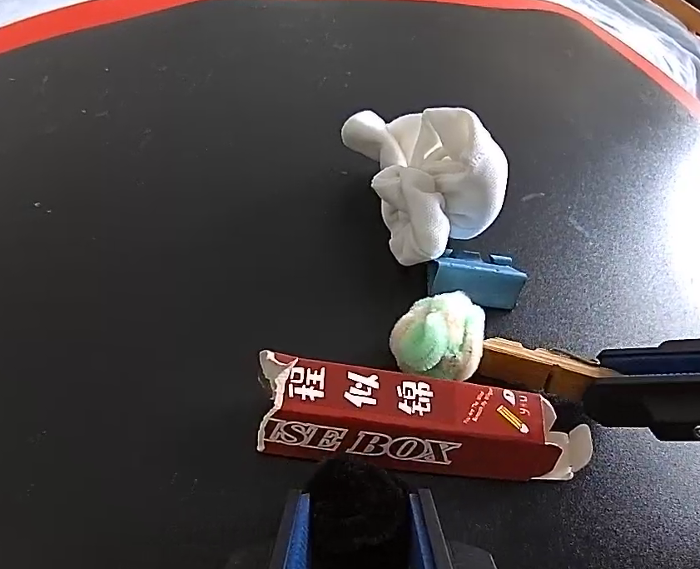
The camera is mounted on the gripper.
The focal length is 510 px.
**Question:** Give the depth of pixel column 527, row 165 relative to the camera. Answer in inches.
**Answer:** That's 9.3 in.

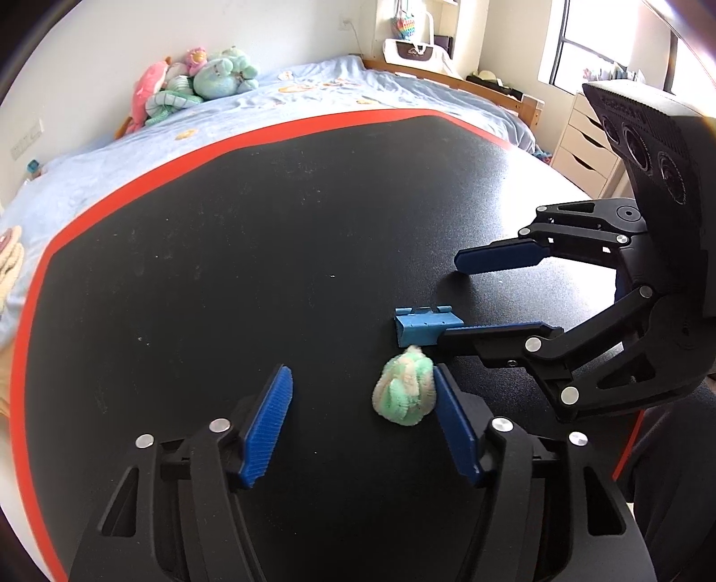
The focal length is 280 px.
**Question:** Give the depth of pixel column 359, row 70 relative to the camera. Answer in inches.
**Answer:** That's 39.8 in.

